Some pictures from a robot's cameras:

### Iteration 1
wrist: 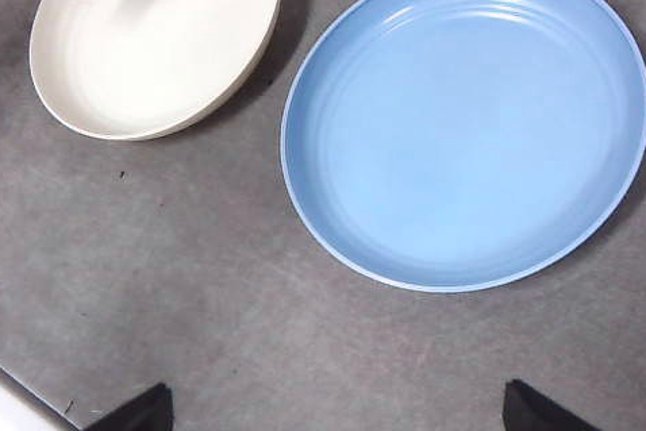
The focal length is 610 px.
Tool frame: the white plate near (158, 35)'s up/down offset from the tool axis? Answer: 6.1 centimeters up

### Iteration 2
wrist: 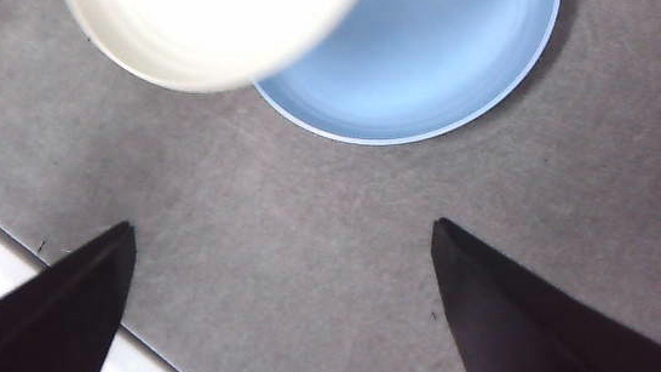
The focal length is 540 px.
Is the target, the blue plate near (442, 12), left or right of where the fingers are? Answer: right
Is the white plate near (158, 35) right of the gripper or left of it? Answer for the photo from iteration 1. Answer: left
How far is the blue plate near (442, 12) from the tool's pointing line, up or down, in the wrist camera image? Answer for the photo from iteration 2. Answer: 0.3 centimeters up
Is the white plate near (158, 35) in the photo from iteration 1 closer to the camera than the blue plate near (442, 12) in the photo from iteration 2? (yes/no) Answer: no
